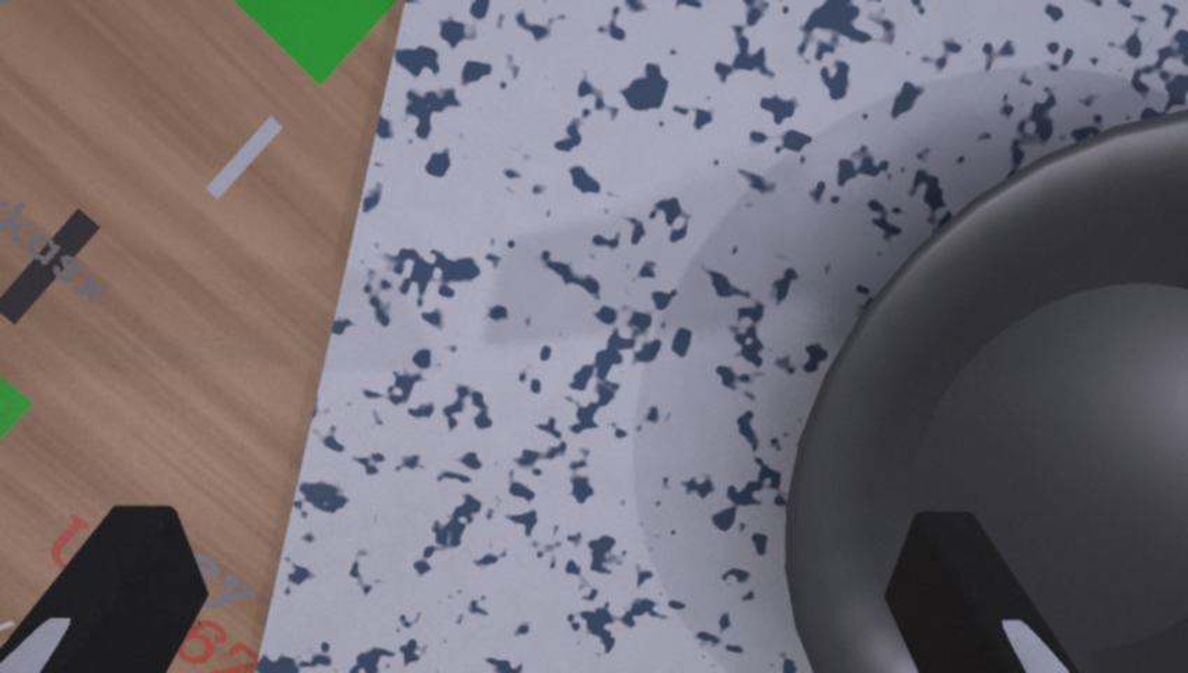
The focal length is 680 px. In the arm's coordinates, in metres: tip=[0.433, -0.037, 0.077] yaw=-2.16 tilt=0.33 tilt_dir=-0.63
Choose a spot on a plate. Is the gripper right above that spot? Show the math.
Plate: at (1017, 412)
Where the gripper would land: (556, 417)
Gap right in the image ≈ 0.112 m
Gap up in the image ≈ 0.003 m
Image right, in the arm's axes = (cos(yaw), sin(yaw)) = (cos(-2.16), sin(-2.16)) = (-0.556, -0.831)
Image up, in the arm's axes = (-sin(yaw), cos(yaw)) = (0.831, -0.556)
Move = gap right * image right + gap up * image up = 0.112 * (-0.556, -0.831) + 0.003 * (0.831, -0.556) = (-0.060, -0.095) m
Target = tip + move = (0.433, -0.037) + (-0.060, -0.095) = (0.373, -0.132) m
Length of the move = sqrt((-0.060)^2 + (-0.095)^2) = 0.112 m
Lined up (within 0.02 m)? 0.112 >= 0.02, so no
